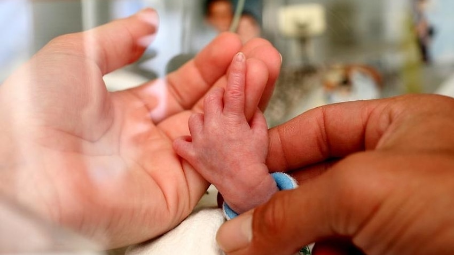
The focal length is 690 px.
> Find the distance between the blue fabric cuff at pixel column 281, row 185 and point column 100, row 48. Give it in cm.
Roughly 10.9 cm in a straight line.
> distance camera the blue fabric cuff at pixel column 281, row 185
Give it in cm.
27.6 cm, roughly.
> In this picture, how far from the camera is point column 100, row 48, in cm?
That's 31.9 cm.
